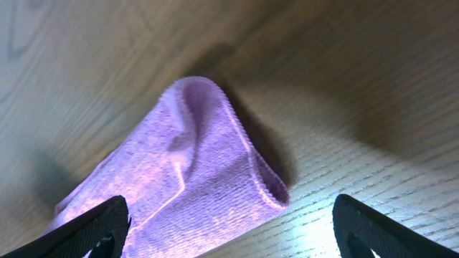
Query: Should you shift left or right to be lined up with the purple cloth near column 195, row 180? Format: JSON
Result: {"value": "left"}
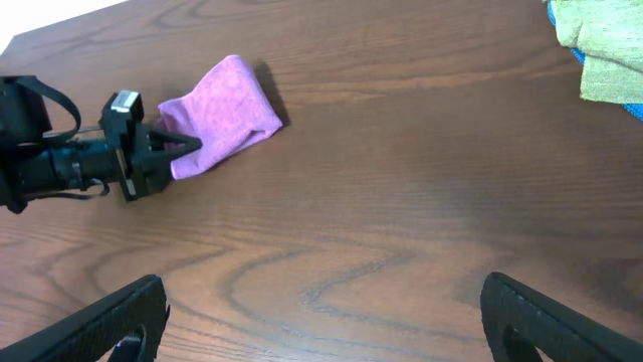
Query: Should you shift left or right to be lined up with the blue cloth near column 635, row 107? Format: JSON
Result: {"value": "right"}
